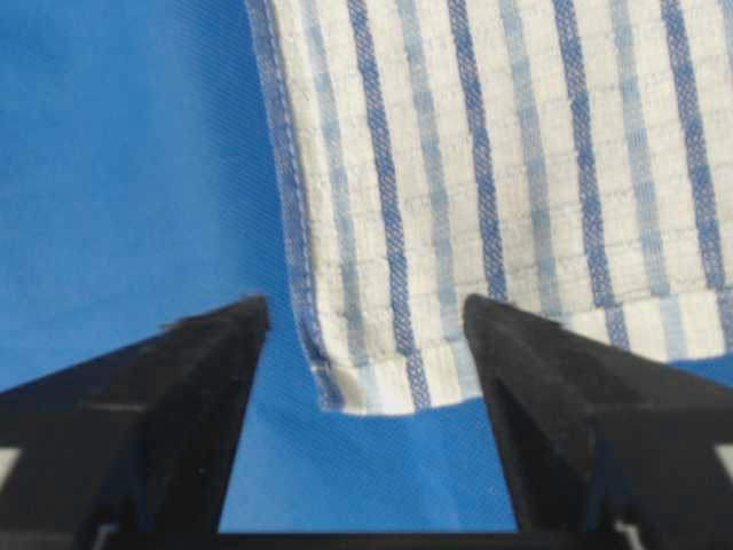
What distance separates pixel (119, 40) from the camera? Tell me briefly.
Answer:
21.9 centimeters or so.
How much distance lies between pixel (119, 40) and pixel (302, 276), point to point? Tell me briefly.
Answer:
Roughly 8.9 centimeters.
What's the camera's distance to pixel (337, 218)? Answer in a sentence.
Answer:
It's about 20.5 centimeters away.
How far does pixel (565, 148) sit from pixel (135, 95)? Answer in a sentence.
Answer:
It comes to 12.4 centimeters.
